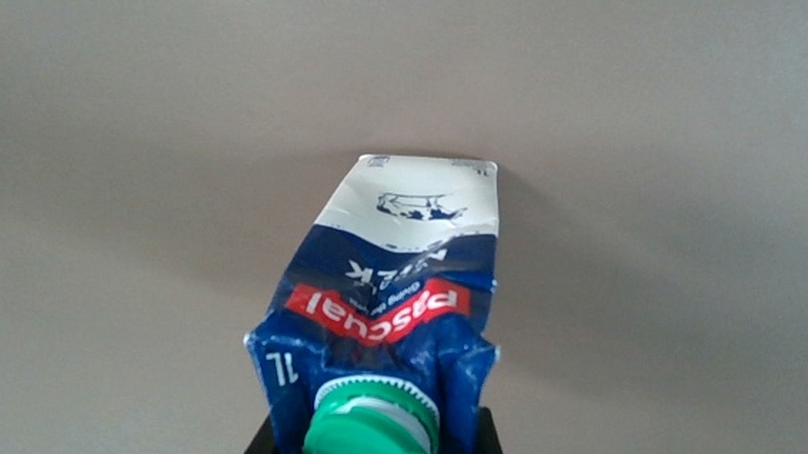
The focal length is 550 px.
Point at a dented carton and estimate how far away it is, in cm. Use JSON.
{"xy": [391, 306], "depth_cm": 14.6}
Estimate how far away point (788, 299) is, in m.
0.318
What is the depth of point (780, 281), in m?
0.314
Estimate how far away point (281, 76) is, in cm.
29.9
